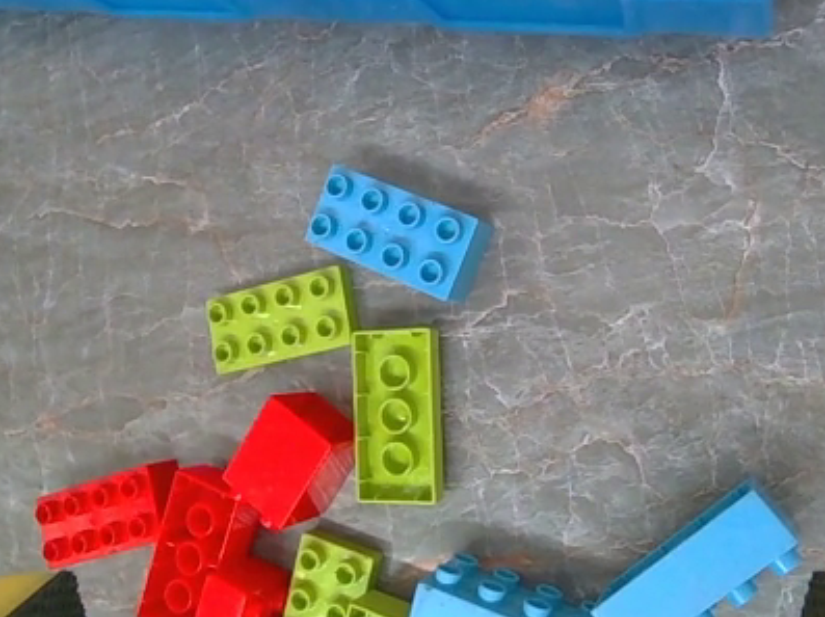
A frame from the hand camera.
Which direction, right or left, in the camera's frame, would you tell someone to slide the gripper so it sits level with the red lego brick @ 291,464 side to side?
left
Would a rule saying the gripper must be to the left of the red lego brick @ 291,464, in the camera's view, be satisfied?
no
